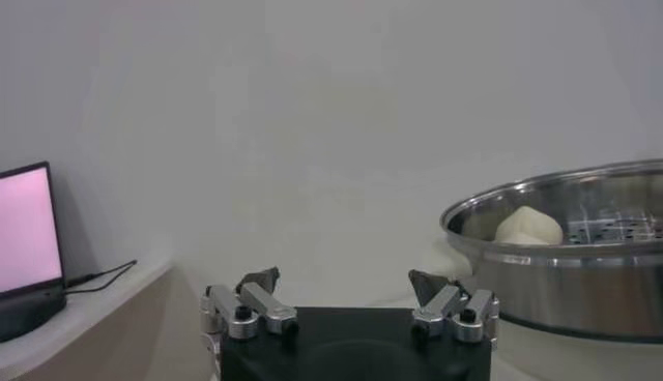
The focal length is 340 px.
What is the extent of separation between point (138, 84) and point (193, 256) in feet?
1.132

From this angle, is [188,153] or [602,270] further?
[188,153]

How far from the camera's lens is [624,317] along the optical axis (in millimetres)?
242

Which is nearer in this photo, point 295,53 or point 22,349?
point 22,349

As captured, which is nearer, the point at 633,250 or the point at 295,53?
the point at 633,250

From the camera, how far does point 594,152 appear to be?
643 mm

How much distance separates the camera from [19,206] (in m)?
0.631

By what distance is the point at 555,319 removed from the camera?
0.270 m

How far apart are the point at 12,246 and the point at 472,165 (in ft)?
2.868

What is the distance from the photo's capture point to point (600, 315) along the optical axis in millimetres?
250

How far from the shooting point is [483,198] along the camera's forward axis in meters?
0.471

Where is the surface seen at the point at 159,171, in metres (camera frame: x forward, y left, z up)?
(0.657, 0.337, 0.040)

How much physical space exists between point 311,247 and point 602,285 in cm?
49.5

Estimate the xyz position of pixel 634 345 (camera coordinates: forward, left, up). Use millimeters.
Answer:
(242, -216, -110)

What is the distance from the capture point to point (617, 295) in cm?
24.1

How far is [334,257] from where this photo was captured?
0.679 metres

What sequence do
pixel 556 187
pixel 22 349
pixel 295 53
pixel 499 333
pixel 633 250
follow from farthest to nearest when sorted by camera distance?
pixel 295 53, pixel 556 187, pixel 22 349, pixel 499 333, pixel 633 250

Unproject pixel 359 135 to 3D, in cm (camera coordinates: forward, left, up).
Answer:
(64.5, -5.1, 10.7)

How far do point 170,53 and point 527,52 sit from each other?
66.0cm

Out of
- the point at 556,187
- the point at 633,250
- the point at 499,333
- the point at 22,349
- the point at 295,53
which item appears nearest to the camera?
the point at 633,250

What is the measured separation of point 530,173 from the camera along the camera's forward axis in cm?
65.0

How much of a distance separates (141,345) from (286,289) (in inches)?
13.02

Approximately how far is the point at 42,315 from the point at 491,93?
793 millimetres
